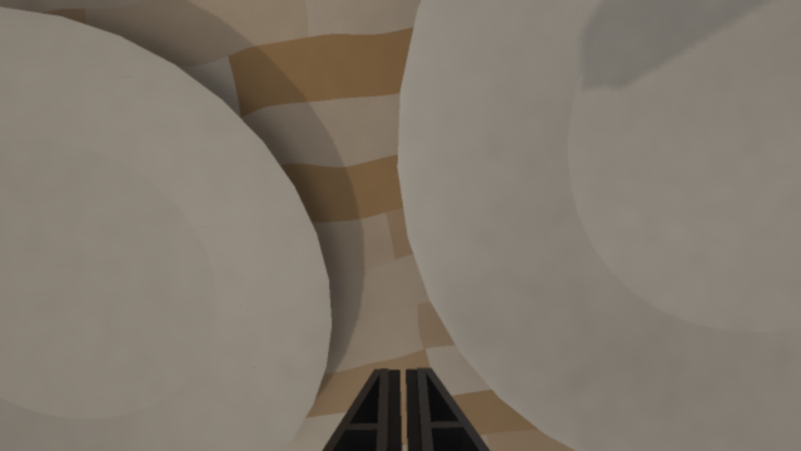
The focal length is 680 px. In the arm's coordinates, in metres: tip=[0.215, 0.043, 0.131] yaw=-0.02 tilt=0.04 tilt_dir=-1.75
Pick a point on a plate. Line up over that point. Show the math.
Plate: at (145, 257)
Where the gripper would land: (401, 235)
Offset right in the picture: about -0.083 m
Offset up in the picture: about -0.004 m
Picture right, in the arm's axes = (cos(yaw), sin(yaw)) = (cos(-0.02), sin(-0.02)) = (1.000, -0.020)
Picture up, in the arm's axes = (-sin(yaw), cos(yaw)) = (0.020, 1.000)
Move = offset right * picture right + offset up * picture up = -0.083 * (1.000, -0.020) + (-0.004) * (0.020, 1.000) = (-0.083, -0.002) m
Target = tip + move = (0.215, 0.043) + (-0.083, -0.002) = (0.132, 0.041) m
Distance to move = sqrt((-0.083)^2 + (-0.002)^2) = 0.083 m
Lined up before the move (within 0.02 m)? 0.083 >= 0.02, so no
